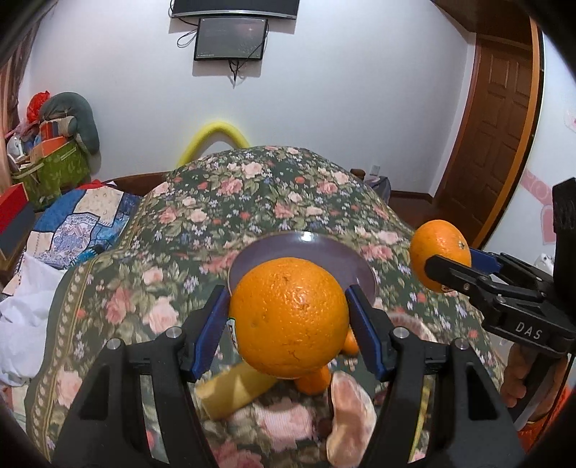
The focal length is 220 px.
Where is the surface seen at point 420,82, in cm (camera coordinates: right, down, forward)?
(107.9, -122.2, 126.3)

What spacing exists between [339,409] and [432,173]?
2427mm

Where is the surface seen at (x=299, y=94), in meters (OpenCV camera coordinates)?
(0.069, -0.887, 1.226)

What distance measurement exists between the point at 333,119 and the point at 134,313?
156.0 cm

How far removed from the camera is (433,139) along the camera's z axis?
1652 mm

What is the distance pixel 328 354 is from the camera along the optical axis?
0.088m

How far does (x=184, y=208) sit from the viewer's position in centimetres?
45.3

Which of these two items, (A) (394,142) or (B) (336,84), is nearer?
(B) (336,84)

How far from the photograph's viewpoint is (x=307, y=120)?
1.359 m

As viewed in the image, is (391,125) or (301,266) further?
(391,125)

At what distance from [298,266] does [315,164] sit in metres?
0.584

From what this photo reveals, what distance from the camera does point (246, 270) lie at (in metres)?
0.289

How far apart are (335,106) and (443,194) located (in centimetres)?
146.3

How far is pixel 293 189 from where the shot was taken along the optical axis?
0.551 metres

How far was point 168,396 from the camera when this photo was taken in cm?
4.2

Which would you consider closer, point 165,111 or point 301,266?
point 301,266

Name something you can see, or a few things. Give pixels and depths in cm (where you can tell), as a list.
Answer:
- purple plate (317,252): 33.8 cm
- patchwork quilt (83,223)
- wooden door (500,119)
- flowered bedspread (251,194): 51.0 cm

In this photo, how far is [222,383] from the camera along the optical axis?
148 millimetres
